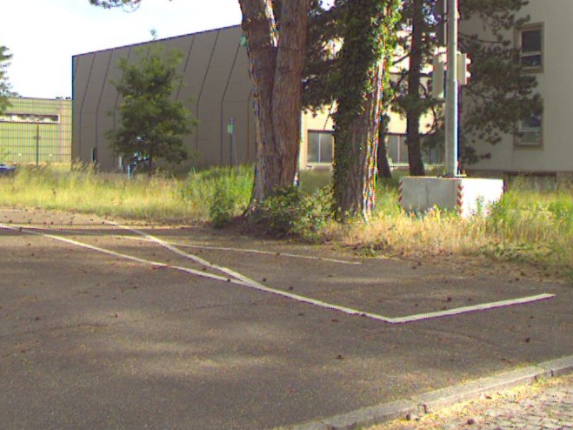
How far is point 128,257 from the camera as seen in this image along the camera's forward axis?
1054 cm

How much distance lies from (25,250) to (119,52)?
1328 inches

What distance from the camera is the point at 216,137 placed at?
59029 mm

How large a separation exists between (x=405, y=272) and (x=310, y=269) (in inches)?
44.8

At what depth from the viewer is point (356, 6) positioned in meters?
14.7

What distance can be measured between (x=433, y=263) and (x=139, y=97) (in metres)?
33.6

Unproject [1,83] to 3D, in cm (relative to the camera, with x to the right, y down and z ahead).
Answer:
(-1383, -613, 3989)

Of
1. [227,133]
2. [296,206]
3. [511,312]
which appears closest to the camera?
[511,312]

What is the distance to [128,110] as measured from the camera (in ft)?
142

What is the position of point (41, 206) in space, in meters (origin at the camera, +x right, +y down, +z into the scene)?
(-5.15, -0.15, 17.54)

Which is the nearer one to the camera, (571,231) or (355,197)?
(571,231)

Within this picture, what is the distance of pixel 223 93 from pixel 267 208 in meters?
45.1

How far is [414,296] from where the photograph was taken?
9.01 m

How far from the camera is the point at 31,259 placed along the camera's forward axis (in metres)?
10.1

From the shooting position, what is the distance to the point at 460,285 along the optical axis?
9725mm

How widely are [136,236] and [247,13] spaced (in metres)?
4.46

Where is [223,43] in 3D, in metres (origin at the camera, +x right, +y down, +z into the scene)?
(-4.32, -11.22, 58.14)

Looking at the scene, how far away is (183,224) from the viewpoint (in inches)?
574

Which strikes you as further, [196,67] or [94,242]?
[196,67]

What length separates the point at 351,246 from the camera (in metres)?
12.6

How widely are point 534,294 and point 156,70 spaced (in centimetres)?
3663

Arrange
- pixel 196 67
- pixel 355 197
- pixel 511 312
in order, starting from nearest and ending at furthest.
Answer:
1. pixel 511 312
2. pixel 355 197
3. pixel 196 67

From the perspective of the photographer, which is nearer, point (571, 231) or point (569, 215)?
point (571, 231)
